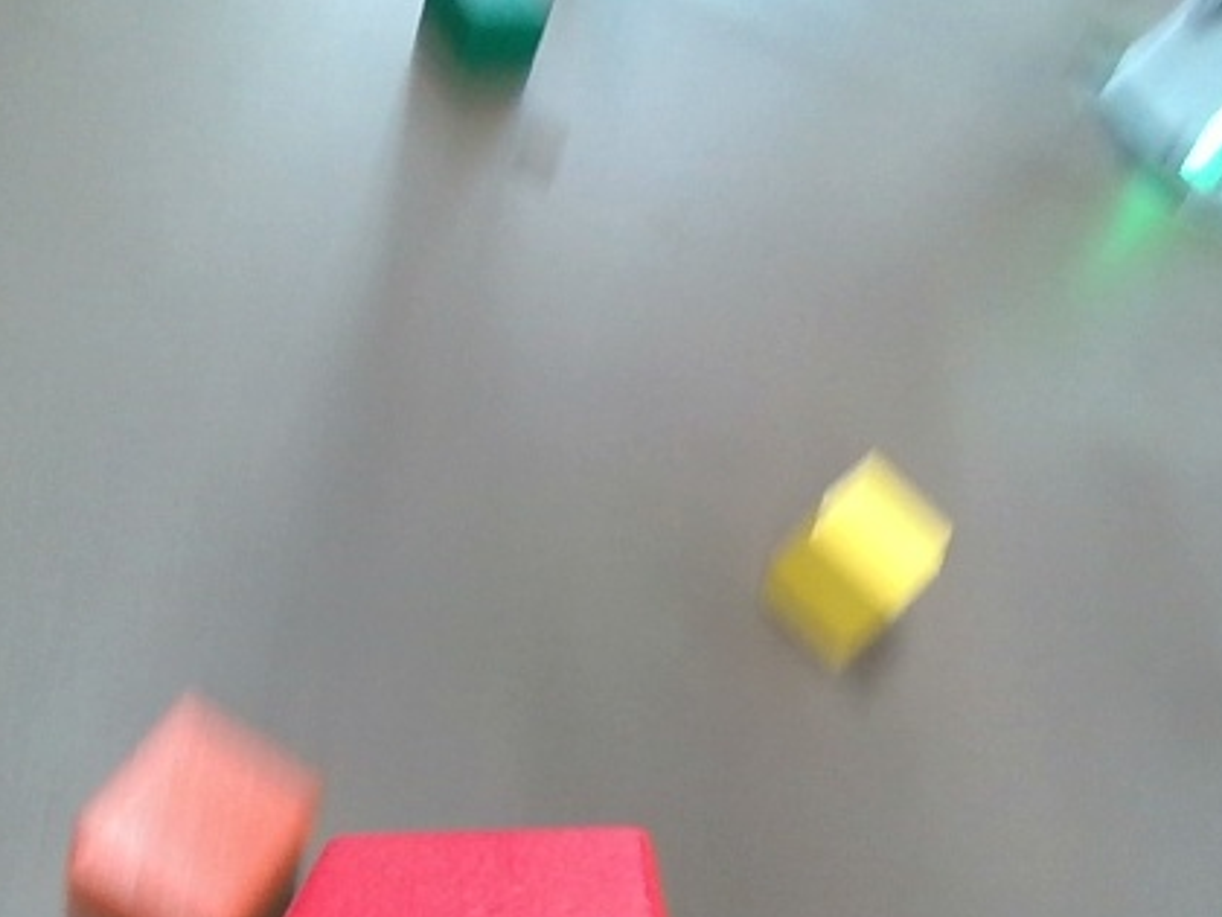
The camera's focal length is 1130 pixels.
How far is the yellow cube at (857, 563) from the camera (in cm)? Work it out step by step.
Physical span: about 5.2 cm
Edge pixels: (813, 519), (904, 610)
Span in pixels = sqrt((904 - 813)^2 + (610 - 519)^2) = 129 px
Depth = focal length * physical span / span in pixels = 1130 * 5.2 / 129 = 45.6 cm
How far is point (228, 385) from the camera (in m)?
0.453
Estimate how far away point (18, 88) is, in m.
0.502
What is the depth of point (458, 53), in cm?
62.5
